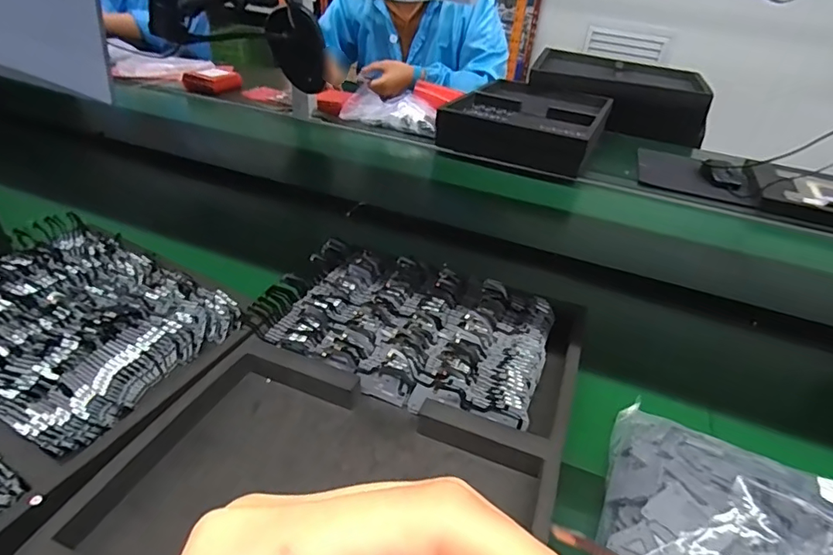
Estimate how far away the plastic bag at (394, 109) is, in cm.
109.5
